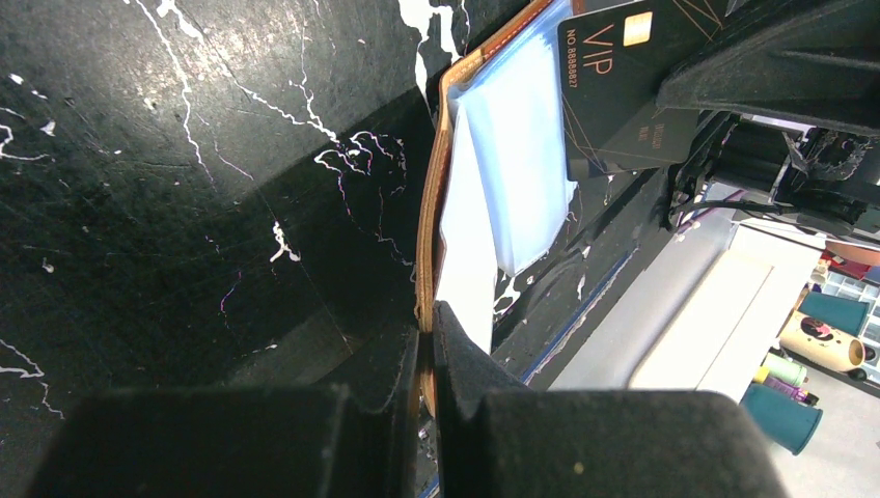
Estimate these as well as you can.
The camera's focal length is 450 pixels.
> The black card left of the gripper?
1: Yes 2: No
2
> What's the distance to the black card from the camera position?
1: 9 centimeters 2: 16 centimeters 3: 5 centimeters
2
